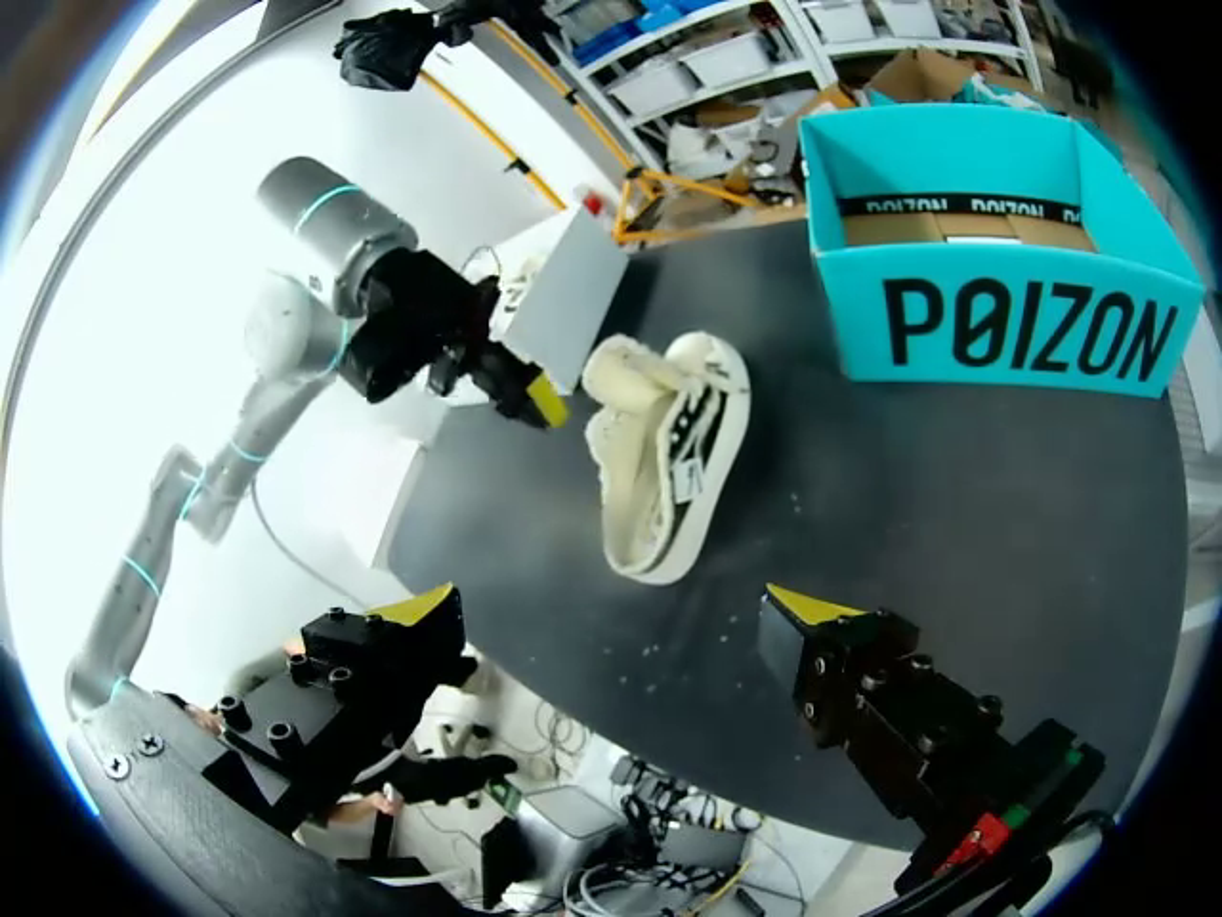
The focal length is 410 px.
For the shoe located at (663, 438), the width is 13 centimetres.
